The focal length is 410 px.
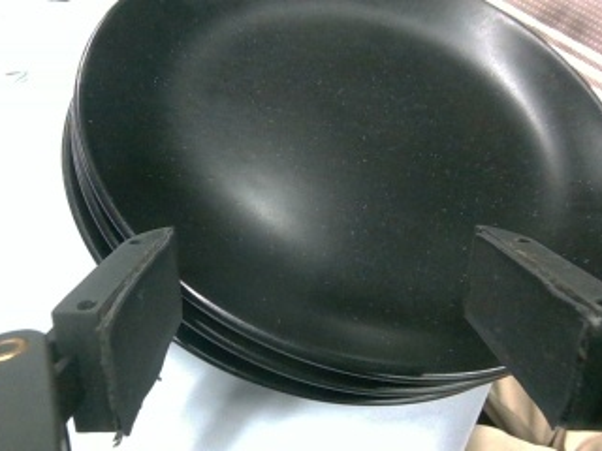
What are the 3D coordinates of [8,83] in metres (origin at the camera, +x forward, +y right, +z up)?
(0.178, -0.133, 0.064)

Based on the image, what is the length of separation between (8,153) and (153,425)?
0.12m

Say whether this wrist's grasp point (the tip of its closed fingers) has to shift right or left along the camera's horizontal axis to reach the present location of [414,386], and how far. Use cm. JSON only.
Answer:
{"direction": "right", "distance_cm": 2.6}

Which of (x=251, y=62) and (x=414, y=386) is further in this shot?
(x=251, y=62)

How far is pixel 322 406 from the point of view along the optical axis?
14.1 centimetres

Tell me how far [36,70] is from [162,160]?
0.332 feet

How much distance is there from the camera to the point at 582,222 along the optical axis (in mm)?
169

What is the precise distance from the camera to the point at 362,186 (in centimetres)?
17.0

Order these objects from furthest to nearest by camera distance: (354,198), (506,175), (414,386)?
(506,175), (354,198), (414,386)

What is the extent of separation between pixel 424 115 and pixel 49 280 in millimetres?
176

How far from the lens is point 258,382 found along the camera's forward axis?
0.11 metres

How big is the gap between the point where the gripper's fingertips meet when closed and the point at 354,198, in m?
0.06

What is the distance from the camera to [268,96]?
185mm

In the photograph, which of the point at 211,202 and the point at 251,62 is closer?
the point at 211,202

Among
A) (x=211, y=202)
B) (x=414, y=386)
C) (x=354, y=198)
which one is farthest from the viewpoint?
(x=354, y=198)

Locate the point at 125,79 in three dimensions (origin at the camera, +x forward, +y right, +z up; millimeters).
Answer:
(147, -65, 54)

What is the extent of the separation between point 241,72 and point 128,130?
68 millimetres

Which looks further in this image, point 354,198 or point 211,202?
point 354,198

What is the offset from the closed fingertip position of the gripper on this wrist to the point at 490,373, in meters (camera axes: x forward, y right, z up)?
(-0.013, 0.041, -0.028)

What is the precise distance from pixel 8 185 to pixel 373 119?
0.16 m

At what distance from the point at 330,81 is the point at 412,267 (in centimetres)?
10.2

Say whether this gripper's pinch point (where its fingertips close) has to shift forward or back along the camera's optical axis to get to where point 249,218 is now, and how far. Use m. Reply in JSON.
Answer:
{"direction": "forward", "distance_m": 0.028}

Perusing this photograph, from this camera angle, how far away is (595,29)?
0.33 metres

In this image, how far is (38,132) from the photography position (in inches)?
6.71

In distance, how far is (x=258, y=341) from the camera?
0.11 meters

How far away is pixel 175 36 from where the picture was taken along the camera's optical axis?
17.1cm

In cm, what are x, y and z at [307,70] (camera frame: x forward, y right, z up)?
(19.9, 0.3, 7.6)
